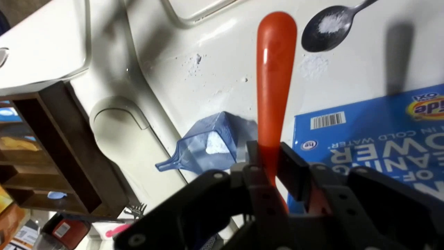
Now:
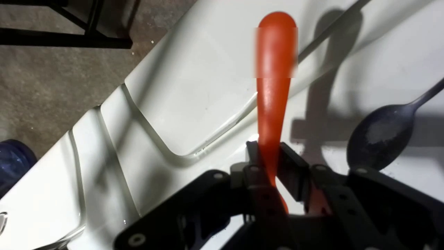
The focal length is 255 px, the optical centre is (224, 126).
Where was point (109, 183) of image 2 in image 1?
[117, 34]
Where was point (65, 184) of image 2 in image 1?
[73, 29]
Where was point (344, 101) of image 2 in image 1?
out of view
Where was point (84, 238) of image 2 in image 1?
[86, 77]
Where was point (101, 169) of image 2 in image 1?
[110, 20]
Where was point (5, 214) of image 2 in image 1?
[7, 49]
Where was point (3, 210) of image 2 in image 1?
[5, 46]
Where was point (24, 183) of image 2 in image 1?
[29, 23]
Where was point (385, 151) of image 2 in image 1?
[327, 40]
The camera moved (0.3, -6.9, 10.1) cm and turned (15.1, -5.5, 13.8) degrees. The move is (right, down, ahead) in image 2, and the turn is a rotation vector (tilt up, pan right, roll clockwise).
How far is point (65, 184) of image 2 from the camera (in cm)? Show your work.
Same point in image 1: (73, 29)
Lens distortion: small
Corrected for the turn = (73, 29) rotated by (-15.1, 5.5, -13.8) degrees = (101, 134)
Shift in y = 134 - 184 = -50 px
Pixels from centre = 134 - 126 = 8 px
Depth = (focal length * move down - pixels from centre * move ahead) / shift = (255 * (-6.9) - 8 * 10.1) / (-50) = (-1759.5 - 80.8) / (-50) = -1840.3 / (-50) = 36.8 cm
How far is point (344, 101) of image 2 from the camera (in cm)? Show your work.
Same point in image 1: out of view, so can't triangulate
Estimated depth: about 20.0 cm
